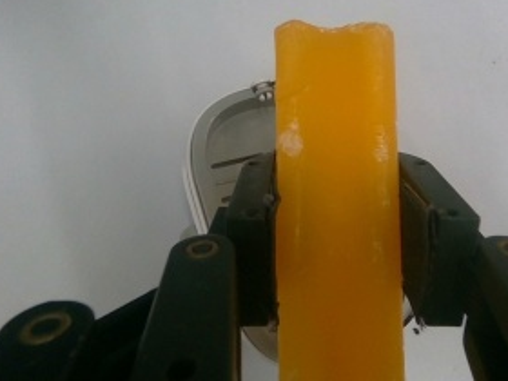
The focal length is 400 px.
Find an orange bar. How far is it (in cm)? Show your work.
Pixel: (336, 225)
Edges: (280, 202), (398, 199)
Size in the image = √((398 - 280)² + (202 - 199)²) = 118 px
Real size ≈ 2.7 cm
Distance = focal length × real size / size in the image = 400 × 2.7 / 118 = 9.2 cm
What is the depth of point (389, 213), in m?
0.088
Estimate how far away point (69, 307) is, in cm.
6.0
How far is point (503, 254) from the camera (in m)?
0.069
